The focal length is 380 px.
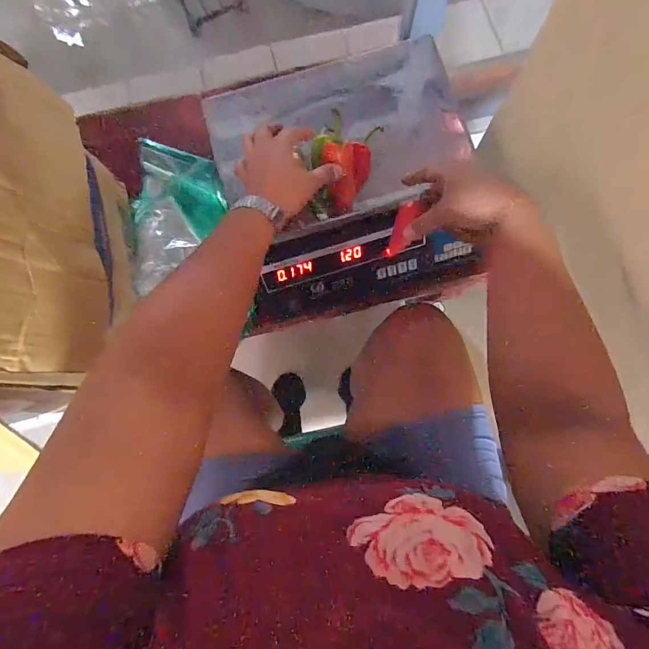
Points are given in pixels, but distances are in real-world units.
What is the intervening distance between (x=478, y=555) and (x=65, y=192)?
19.56 inches

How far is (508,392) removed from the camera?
34.9cm

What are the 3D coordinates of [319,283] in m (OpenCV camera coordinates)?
(-0.007, -0.060, 0.555)

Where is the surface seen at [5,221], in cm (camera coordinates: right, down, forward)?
(-28.1, -9.1, 33.6)

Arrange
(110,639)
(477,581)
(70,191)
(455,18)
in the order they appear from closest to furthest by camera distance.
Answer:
(110,639), (477,581), (70,191), (455,18)

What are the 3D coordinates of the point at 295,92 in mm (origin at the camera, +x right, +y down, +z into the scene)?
(-41, -330, 542)

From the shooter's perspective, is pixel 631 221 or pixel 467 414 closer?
pixel 631 221

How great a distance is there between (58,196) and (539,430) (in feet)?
1.71

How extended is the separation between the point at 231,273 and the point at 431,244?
0.30 meters

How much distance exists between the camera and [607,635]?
16.7 centimetres

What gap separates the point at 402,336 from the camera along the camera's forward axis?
55.1cm

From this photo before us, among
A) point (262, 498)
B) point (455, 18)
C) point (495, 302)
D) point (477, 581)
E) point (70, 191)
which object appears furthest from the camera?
point (455, 18)

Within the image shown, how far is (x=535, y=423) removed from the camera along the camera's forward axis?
328 mm

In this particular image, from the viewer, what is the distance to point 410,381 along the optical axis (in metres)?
0.53

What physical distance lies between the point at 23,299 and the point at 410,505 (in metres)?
0.36

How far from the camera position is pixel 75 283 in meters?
0.39

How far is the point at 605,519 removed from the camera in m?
0.22

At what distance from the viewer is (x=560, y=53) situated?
0.38m

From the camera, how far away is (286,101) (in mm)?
544

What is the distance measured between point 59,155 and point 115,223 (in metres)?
0.14

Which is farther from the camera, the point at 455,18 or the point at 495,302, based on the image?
the point at 455,18

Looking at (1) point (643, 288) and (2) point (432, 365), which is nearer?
(1) point (643, 288)

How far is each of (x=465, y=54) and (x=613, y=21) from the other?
1018mm
